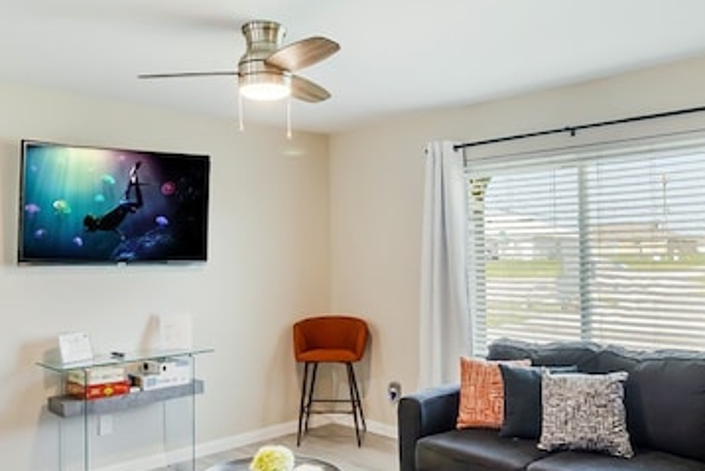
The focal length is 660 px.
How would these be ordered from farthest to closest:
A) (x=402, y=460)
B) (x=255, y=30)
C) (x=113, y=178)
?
(x=113, y=178), (x=402, y=460), (x=255, y=30)

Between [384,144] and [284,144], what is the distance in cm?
81

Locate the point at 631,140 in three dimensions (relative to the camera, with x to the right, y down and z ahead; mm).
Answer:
(1611, -540, 3897)

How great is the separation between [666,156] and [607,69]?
59 cm

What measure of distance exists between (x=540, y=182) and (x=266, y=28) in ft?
7.19

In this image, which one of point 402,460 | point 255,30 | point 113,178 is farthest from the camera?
point 113,178

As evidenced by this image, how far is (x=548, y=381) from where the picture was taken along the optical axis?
328 centimetres

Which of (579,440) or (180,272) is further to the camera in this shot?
(180,272)

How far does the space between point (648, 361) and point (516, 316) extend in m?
1.22

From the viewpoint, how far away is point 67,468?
13.3 feet

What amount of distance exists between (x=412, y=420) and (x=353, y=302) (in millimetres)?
2065

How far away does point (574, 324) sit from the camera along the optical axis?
13.6 ft

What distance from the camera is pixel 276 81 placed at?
2.97 metres

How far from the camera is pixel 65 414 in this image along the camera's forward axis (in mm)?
3843

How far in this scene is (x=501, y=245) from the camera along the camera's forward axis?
179 inches

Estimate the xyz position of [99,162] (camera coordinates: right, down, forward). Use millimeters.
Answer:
(-1573, -448, 4118)

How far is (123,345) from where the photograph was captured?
4.33 m

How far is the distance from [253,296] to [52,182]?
173 centimetres

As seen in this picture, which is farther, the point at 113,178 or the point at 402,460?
the point at 113,178

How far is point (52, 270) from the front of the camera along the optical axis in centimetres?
404

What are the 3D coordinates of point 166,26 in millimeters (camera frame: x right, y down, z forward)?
(-838, -934, 3023)

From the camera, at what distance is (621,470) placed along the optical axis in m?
2.82
